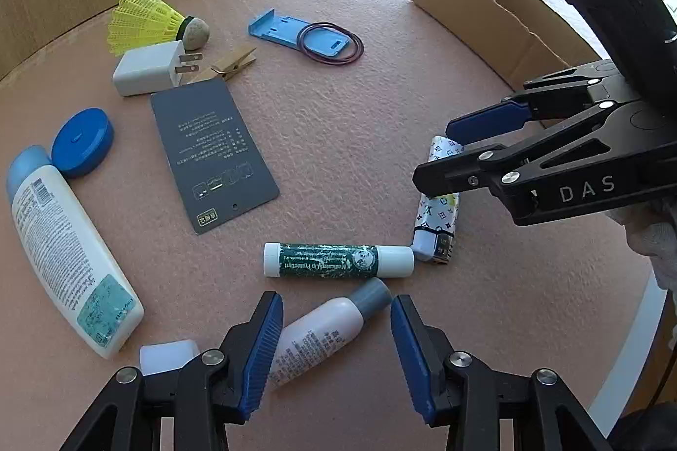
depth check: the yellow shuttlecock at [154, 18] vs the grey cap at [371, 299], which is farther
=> yellow shuttlecock
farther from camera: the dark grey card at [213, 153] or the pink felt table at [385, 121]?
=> pink felt table
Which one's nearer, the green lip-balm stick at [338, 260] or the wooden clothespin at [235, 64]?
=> green lip-balm stick
